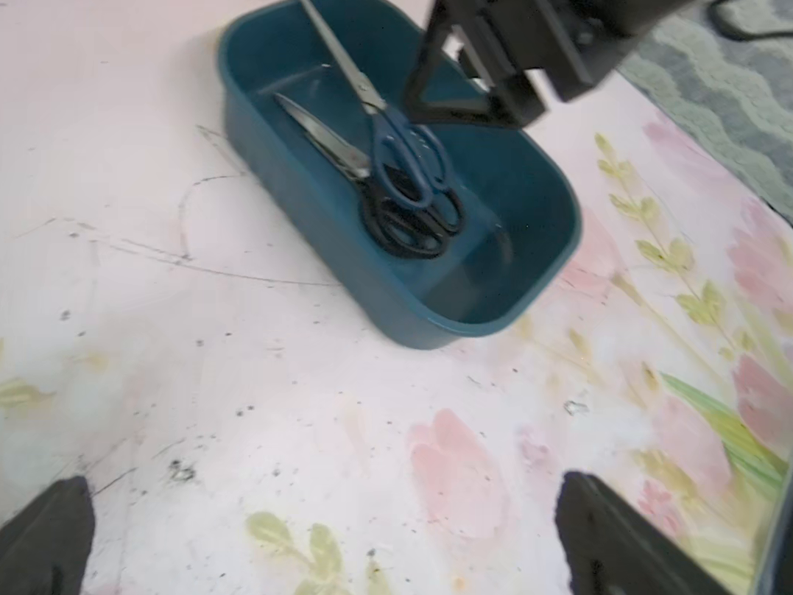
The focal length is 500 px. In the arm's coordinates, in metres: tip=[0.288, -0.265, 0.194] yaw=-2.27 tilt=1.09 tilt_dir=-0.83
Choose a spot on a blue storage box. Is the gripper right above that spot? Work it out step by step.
Blue storage box: at (503, 232)
Going straight down, the gripper lands at: (236, 556)
Offset right in the picture ≈ 0.182 m
Offset up in the picture ≈ 0.196 m
Picture right, in the arm's axes = (cos(yaw), sin(yaw)) = (cos(-2.27), sin(-2.27)) = (-0.644, -0.765)
Picture up, in the arm's axes = (-sin(yaw), cos(yaw)) = (0.765, -0.644)
Move = offset right × picture right + offset up × picture up = 0.182 × (-0.644, -0.765) + 0.196 × (0.765, -0.644) = (0.033, -0.265) m
Target = tip + move = (0.288, -0.265) + (0.033, -0.265) = (0.321, -0.530) m
Length of the move = √(0.033² + (-0.265)²) = 0.267 m
Lined up (within 0.02 m)? 0.267 ≥ 0.02, so no
